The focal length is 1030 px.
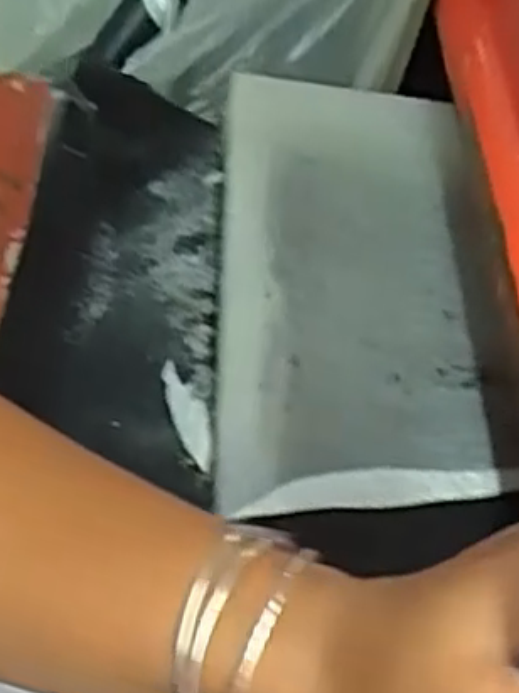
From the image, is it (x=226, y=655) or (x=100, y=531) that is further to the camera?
(x=100, y=531)

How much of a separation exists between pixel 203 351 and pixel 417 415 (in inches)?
5.54

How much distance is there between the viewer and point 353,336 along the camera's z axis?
0.630 metres

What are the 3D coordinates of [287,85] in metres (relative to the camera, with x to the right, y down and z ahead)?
(0.018, -0.189, 0.798)

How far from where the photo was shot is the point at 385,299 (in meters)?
0.652

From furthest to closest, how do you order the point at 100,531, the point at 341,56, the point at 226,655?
1. the point at 341,56
2. the point at 100,531
3. the point at 226,655

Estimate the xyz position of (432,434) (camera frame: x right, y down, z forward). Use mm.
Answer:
(100, 52, 607)

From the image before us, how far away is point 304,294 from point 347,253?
0.046 meters

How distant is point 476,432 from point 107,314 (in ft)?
0.781

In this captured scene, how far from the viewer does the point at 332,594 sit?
28.1 centimetres

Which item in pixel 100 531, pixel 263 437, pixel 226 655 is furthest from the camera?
pixel 263 437

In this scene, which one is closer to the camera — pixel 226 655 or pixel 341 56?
pixel 226 655

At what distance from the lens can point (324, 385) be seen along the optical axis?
24.06 inches

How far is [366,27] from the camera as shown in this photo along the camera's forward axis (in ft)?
2.825

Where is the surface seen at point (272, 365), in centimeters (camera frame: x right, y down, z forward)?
(0.7, 1.2, 61.9)

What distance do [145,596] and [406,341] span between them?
36.5 centimetres

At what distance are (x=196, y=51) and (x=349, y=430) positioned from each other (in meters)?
0.402

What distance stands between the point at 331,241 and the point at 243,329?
9.2cm

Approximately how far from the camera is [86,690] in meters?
0.309

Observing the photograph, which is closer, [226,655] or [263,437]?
[226,655]

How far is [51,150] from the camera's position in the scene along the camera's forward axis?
2.314 feet

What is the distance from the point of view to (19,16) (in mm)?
1015

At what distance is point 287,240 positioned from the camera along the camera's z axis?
0.679 m
